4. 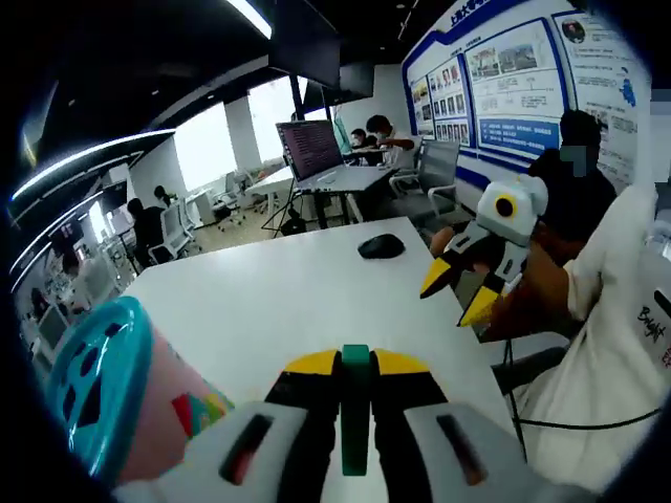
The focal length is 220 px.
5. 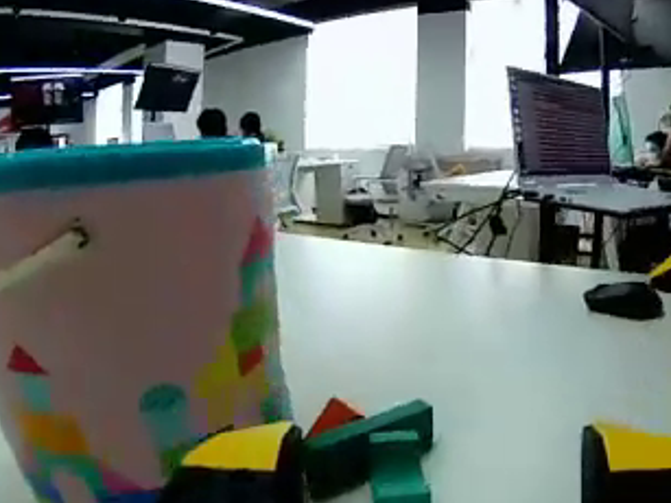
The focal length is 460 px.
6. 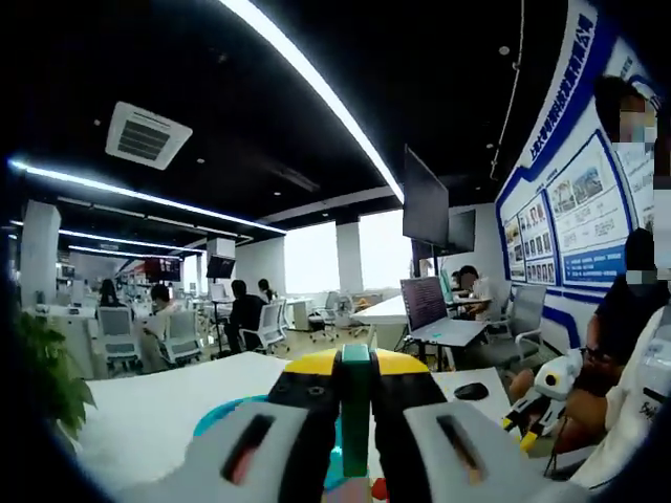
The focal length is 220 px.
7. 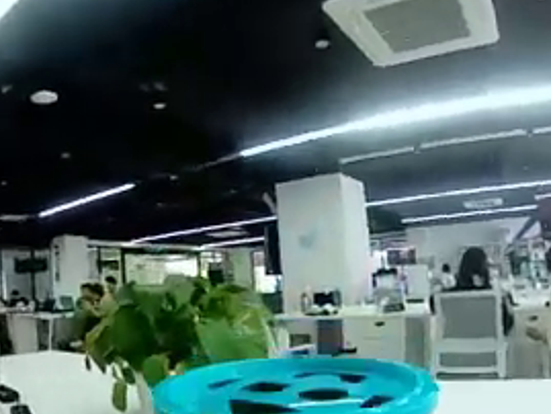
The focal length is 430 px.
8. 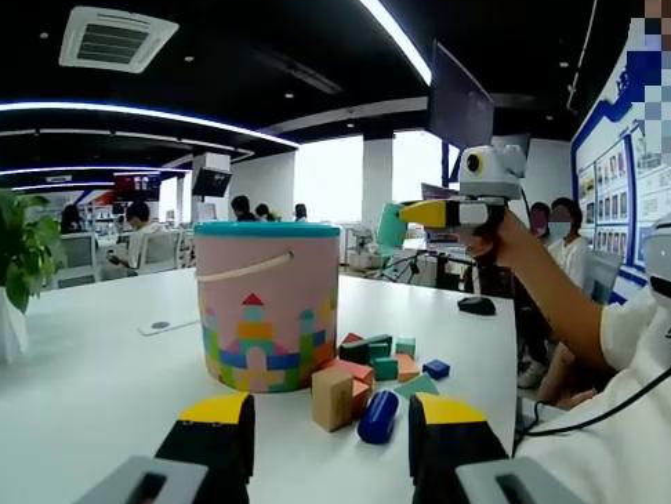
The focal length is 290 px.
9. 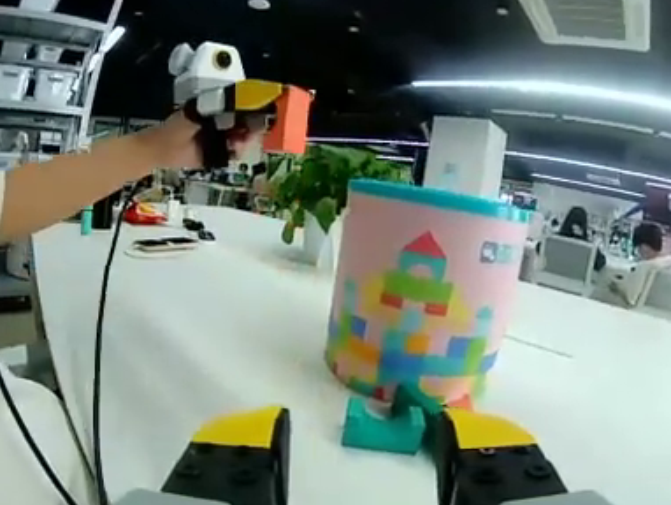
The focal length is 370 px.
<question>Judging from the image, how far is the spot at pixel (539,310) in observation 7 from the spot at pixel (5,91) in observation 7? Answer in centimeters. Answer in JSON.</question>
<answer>{"estimate_cm": 440.4}</answer>
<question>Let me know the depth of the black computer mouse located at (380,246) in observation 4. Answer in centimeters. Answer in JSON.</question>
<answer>{"estimate_cm": 47.0}</answer>
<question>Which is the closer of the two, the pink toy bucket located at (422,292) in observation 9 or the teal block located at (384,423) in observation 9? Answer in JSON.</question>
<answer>{"estimate": "teal block"}</answer>
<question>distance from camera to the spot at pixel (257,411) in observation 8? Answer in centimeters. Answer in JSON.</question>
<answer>{"estimate_cm": 28.1}</answer>
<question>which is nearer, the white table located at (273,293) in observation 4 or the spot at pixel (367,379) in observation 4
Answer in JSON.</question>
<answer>{"estimate": "spot at pixel (367,379) in observation 4"}</answer>
